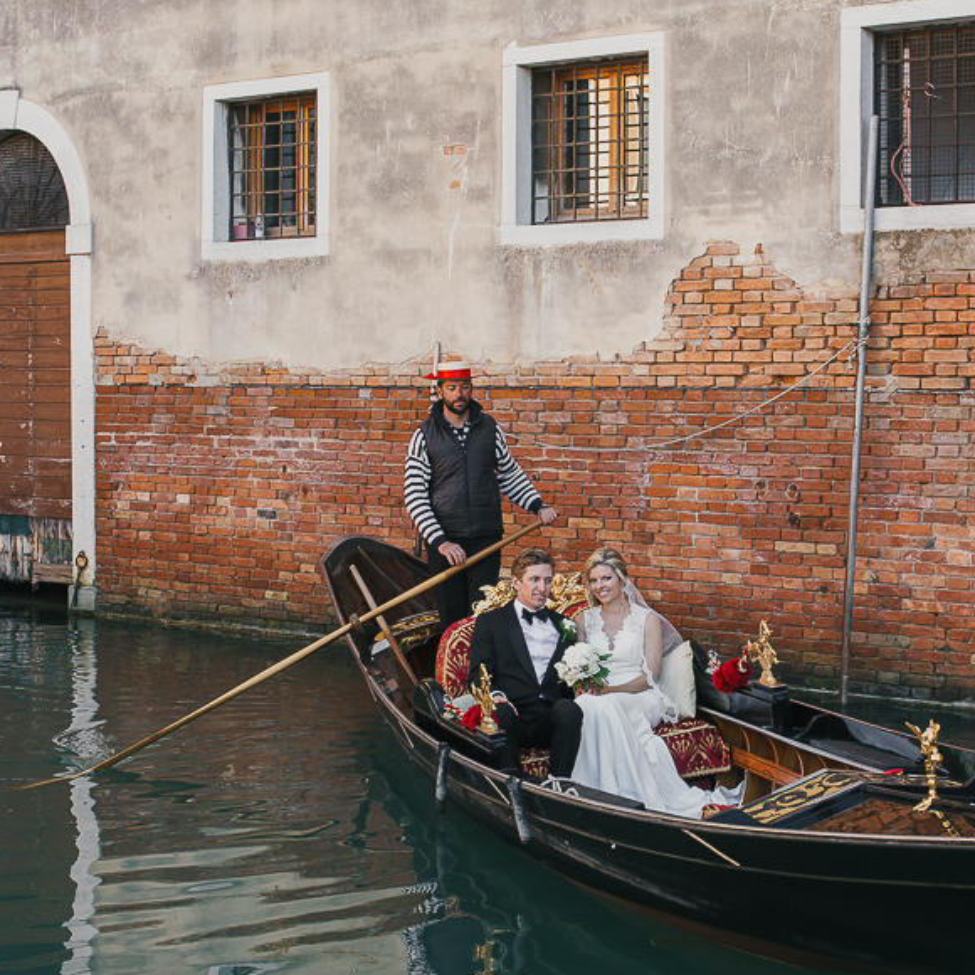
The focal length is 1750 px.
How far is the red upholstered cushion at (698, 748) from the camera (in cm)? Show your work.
Endpoints: (673, 722), (709, 787)
Actual size: about 27.0 cm
Apparent size = sqrt((709 - 673)^2 + (787 - 722)^2) = 74 px
Depth = focal length * actual size / apparent size = 1750 * 27.0 / 74 = 638.5 cm
